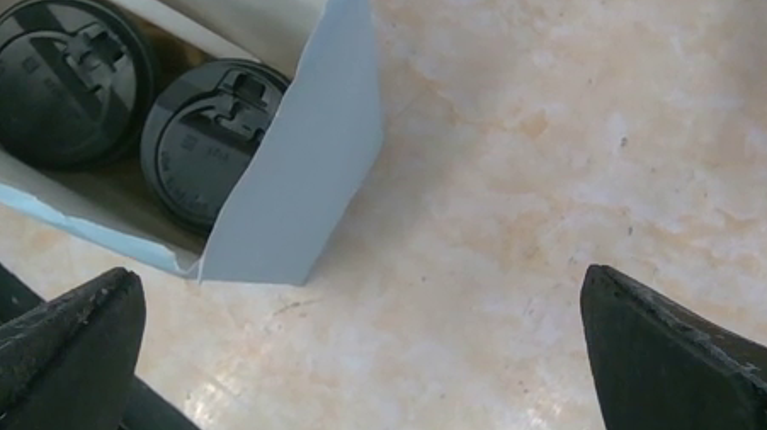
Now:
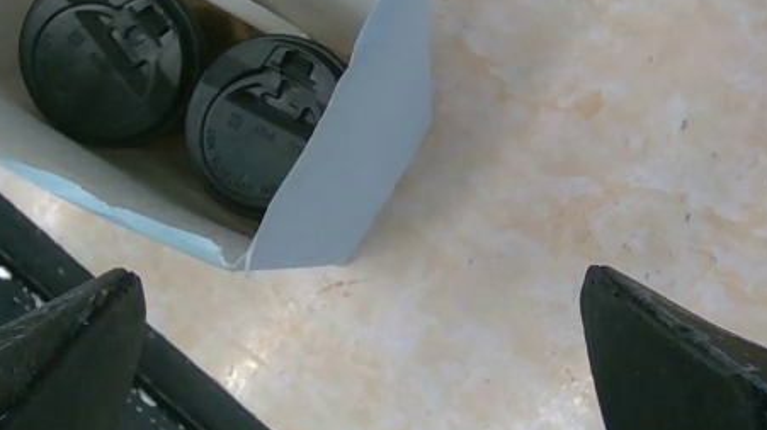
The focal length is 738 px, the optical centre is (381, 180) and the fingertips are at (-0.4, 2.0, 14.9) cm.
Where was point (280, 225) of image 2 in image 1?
[230, 237]
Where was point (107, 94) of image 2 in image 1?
[62, 119]
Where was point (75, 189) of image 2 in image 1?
[32, 201]
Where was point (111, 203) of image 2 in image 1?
[67, 213]
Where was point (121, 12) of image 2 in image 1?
[76, 39]
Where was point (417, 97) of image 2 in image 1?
[366, 118]
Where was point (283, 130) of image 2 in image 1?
[236, 150]
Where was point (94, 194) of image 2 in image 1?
[50, 206]
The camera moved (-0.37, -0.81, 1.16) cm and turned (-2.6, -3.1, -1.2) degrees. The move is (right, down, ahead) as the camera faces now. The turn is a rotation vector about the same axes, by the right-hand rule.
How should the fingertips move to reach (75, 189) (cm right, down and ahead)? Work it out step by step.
In image 1: (32, 201)
Lens distortion: small
Corrected for the turn = (32, 201) rotated by (2.6, 3.1, 1.2) degrees = (80, 161)
Parallax in y = 161 - 189 = -28 px
Pixels from centre = 161 - 180 = -19 px
Depth = (focal length * move down - pixels from centre * move ahead) / parallax = (738 * (-0.81) - (-19) * 1.16) / (-28) = (-597.78 - (-22.04)) / (-28) = -575.74 / (-28) = 20.6 cm
Right of the camera = (x - centre x) * depth / focal length = (75 - 381) * 20.6 / 738 = -8.5 cm
Down from the camera = (y - centre y) * depth / focal length = (189 - 180) * 20.6 / 738 = 0.3 cm
Offset = (right, down, depth) - fingertips = (-8.5, 0.3, 20.6) - (-0.4, 2.0, 14.9) = (-8.1, -1.7, 5.7) cm
Between the fingers? no
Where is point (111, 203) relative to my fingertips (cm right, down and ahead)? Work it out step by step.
In image 1: (67, 213)
Lens distortion: small
Corrected for the turn = (67, 213) rotated by (2.6, 3.1, 1.2) degrees = (113, 173)
Parallax in y = 173 - 203 = -30 px
Pixels from centre = 173 - 180 = -7 px
Depth = (focal length * move down - pixels from centre * move ahead) / parallax = (738 * (-0.81) - (-7) * 1.16) / (-30) = (-597.78 - (-8.12)) / (-30) = -589.66 / (-30) = 19.7 cm
Right of the camera = (x - centre x) * depth / focal length = (111 - 381) * 19.7 / 738 = -7.2 cm
Down from the camera = (y - centre y) * depth / focal length = (203 - 180) * 19.7 / 738 = 0.6 cm
Offset = (right, down, depth) - fingertips = (-7.2, 0.6, 19.7) - (-0.4, 2.0, 14.9) = (-6.8, -1.4, 4.8) cm
Between the fingers? no
